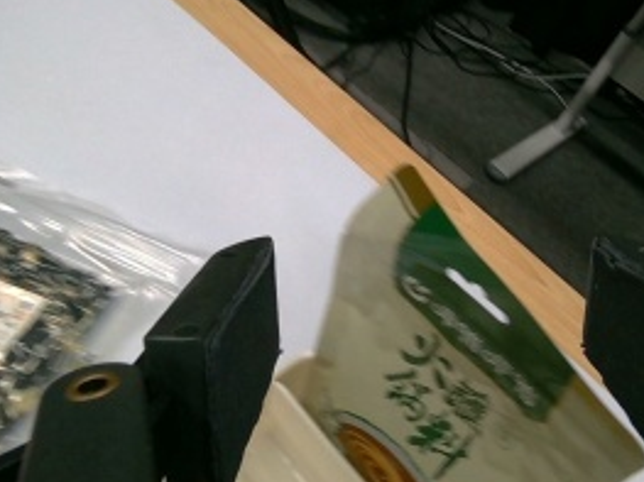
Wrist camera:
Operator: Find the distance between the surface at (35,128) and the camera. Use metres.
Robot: 0.379
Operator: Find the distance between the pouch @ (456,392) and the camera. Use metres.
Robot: 0.201
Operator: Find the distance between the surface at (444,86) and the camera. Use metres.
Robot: 1.671
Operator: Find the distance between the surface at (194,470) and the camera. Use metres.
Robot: 0.072
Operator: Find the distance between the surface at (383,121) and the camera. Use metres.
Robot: 1.511
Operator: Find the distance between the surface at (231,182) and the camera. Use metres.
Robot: 0.387
